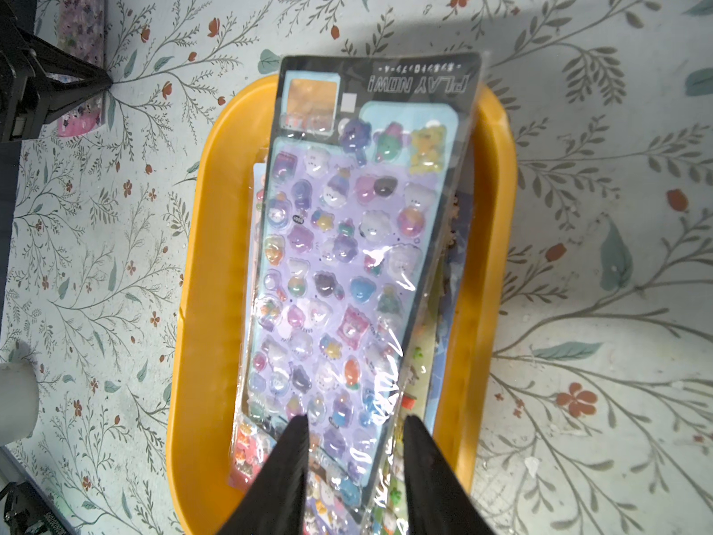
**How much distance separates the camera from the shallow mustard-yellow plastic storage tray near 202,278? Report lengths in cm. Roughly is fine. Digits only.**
18

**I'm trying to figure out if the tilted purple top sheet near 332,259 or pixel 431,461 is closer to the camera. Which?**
pixel 431,461

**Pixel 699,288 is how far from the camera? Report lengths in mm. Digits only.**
129

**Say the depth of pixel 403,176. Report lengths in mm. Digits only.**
120

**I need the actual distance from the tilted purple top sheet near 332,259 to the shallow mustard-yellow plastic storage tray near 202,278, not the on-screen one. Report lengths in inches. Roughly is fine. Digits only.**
3

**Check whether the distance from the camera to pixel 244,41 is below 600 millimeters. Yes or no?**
Yes.

